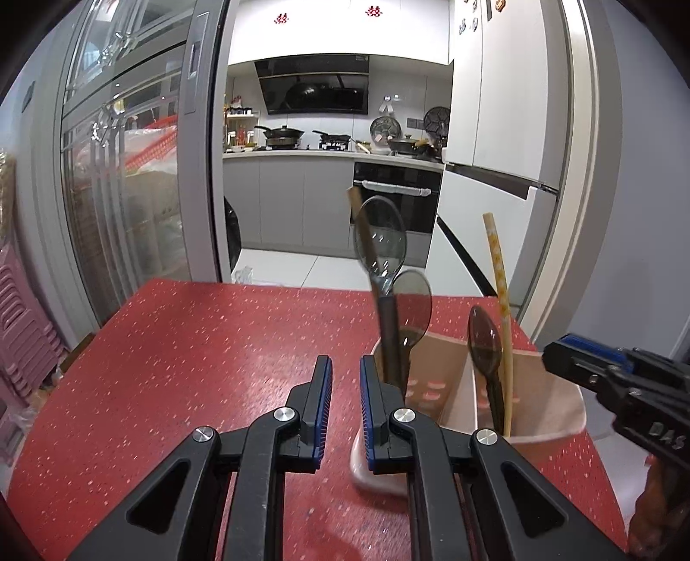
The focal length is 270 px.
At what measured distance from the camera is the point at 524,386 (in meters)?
0.18

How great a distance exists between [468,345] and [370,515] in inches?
6.52

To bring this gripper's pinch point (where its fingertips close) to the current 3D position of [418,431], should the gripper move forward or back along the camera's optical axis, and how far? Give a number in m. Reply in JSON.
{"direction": "back", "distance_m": 0.059}

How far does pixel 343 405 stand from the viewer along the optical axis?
0.28m

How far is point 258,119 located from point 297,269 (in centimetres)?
148.4

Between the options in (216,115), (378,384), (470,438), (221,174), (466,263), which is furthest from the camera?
(466,263)

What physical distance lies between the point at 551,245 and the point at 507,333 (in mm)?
335

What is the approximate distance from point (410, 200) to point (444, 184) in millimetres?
582

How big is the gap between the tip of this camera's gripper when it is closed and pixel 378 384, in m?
0.03

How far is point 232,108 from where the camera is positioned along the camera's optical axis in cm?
174.6

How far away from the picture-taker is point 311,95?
177.7cm

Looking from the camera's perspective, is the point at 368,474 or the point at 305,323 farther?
the point at 305,323

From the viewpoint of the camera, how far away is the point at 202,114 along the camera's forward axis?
32.6 cm

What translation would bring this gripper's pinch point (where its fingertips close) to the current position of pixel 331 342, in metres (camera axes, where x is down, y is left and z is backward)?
(0.031, 0.023, -0.237)

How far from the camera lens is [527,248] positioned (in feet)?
1.53

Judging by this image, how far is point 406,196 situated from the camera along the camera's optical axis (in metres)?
1.72

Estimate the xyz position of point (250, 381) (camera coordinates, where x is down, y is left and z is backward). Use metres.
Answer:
(0.103, 0.117, -0.291)

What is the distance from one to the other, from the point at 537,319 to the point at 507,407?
331 millimetres

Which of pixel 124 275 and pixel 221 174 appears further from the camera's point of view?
pixel 124 275

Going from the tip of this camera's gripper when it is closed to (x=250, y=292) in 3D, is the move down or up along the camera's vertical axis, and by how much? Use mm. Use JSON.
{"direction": "up", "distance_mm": 40}

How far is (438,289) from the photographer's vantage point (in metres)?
1.14

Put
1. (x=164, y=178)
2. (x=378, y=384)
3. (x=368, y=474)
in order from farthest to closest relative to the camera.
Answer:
(x=164, y=178) → (x=368, y=474) → (x=378, y=384)

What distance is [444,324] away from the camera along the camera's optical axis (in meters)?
0.42

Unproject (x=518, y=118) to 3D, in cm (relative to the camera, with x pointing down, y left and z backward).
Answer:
(-42.1, -40.6, -43.3)

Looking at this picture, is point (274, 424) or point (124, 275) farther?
point (124, 275)

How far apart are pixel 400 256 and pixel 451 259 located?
0.91 meters

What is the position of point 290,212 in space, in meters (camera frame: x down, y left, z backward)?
(-0.608, 0.427, -1.874)
